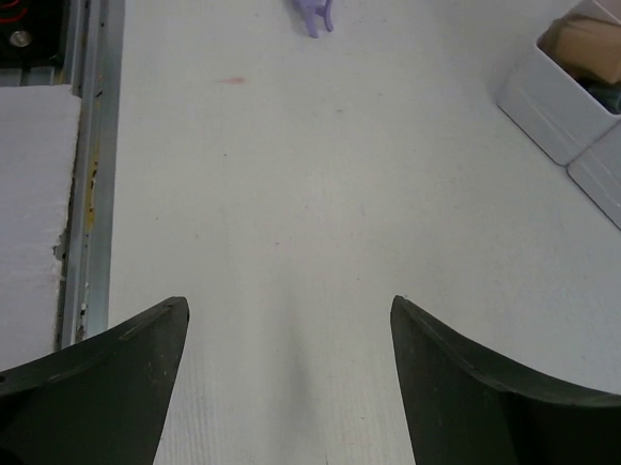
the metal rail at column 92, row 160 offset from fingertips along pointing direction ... 219 mm
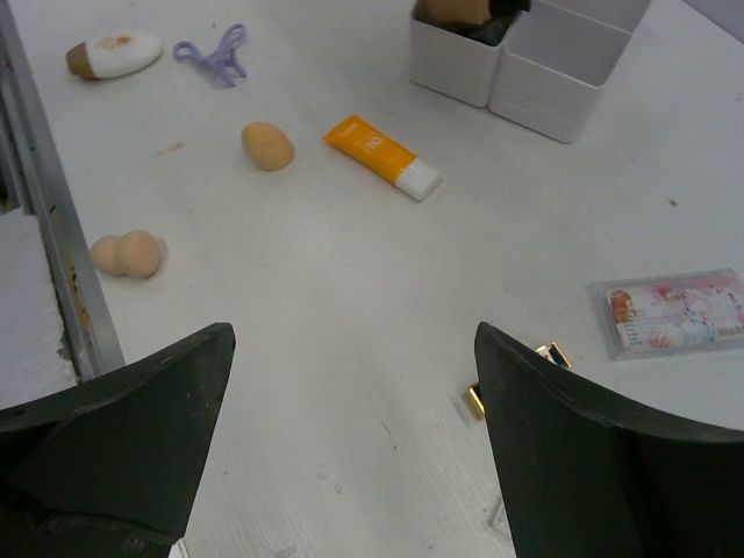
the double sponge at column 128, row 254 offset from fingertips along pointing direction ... 166 mm
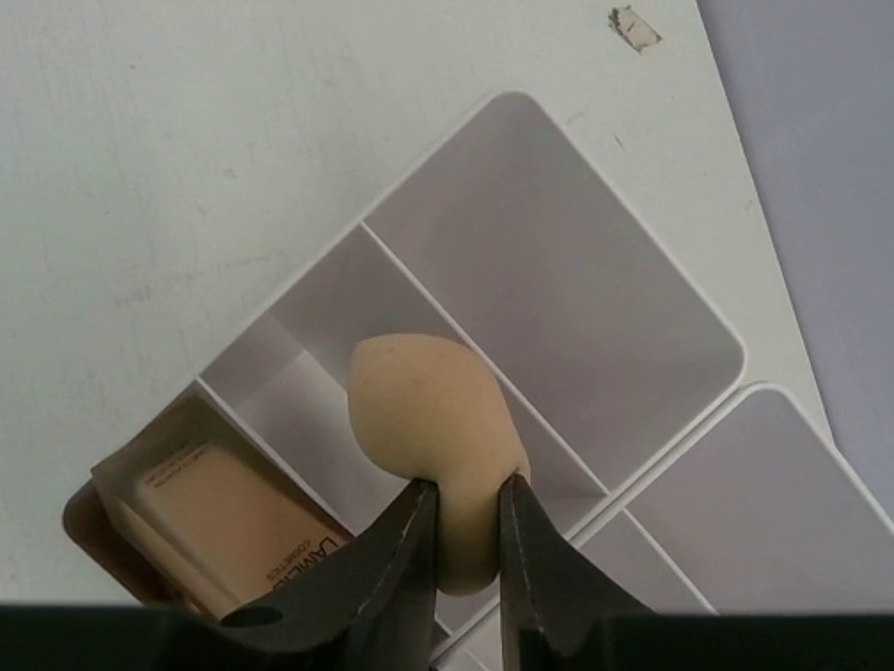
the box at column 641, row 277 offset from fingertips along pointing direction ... 62 mm
